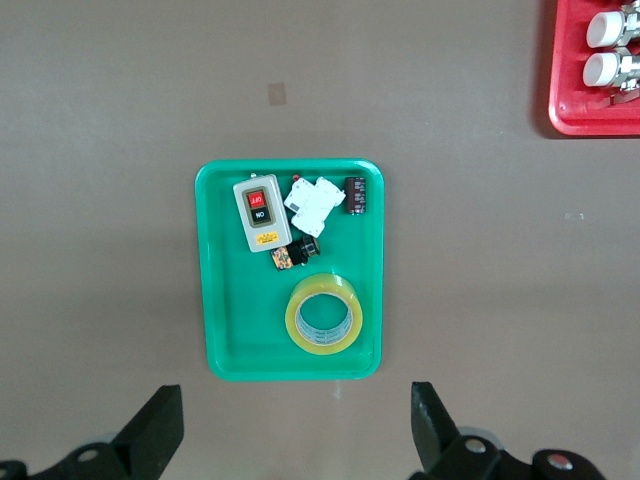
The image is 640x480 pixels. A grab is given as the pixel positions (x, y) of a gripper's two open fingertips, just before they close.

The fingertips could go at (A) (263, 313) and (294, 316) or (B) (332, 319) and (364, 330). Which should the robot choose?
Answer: B

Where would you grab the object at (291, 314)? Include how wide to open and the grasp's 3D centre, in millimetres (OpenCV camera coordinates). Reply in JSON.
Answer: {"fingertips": [[280, 313], [307, 312]], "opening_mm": 41, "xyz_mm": [-44, 103, 582]}

